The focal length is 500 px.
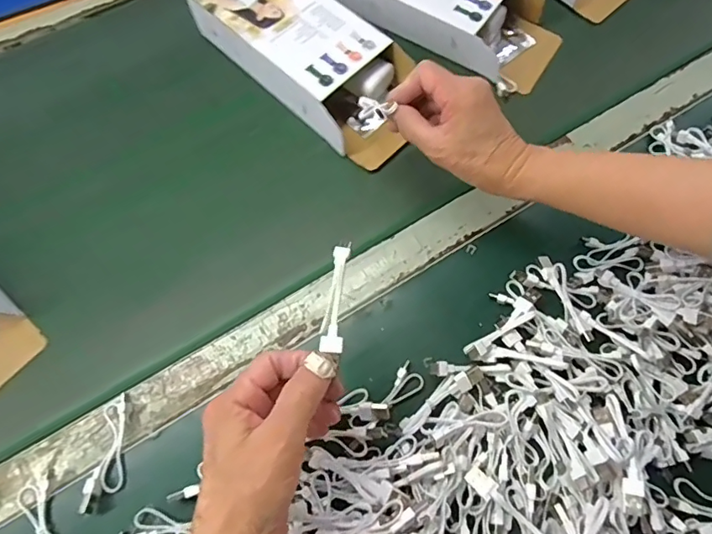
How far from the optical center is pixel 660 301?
14.30 inches

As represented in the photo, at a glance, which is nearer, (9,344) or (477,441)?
(477,441)

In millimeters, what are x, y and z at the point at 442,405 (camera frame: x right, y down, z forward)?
(69, 105, 378)

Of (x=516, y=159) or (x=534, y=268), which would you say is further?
(x=534, y=268)

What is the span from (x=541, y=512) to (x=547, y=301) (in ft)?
0.520

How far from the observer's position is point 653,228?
31.9 centimetres

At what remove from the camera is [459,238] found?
43.8 cm

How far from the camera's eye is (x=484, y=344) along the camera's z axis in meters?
0.376

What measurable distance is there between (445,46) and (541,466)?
1.323 feet

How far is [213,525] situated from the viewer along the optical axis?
25.4cm

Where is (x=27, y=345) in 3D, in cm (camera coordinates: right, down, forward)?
(-26.3, 6.2, 44.6)

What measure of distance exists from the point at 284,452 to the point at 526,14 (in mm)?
499

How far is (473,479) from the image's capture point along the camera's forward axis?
0.349 meters

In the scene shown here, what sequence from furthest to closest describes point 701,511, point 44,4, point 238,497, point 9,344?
1. point 44,4
2. point 9,344
3. point 701,511
4. point 238,497

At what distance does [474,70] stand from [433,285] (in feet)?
0.789

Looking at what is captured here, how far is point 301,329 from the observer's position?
1.396 feet

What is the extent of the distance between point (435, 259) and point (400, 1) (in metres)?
0.266

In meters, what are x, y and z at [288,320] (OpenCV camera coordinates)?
(-0.053, 0.044, 0.429)

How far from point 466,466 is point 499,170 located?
0.217 m

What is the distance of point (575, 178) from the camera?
0.338 m

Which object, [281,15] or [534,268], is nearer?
[534,268]

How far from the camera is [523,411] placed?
0.371 metres

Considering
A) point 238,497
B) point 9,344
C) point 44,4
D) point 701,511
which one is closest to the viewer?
point 238,497
